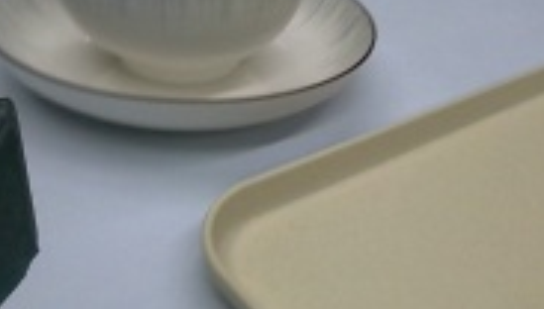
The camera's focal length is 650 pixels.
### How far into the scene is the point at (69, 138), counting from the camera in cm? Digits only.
26.5

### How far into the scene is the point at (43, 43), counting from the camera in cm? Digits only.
31.1

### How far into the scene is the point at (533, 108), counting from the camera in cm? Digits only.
31.6

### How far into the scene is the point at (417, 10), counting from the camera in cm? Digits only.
42.6

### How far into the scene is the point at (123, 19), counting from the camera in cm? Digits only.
24.8

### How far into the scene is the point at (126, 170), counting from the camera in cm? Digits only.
24.8

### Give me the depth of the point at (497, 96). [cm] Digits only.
30.5

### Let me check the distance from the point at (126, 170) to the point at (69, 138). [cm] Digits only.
3.4

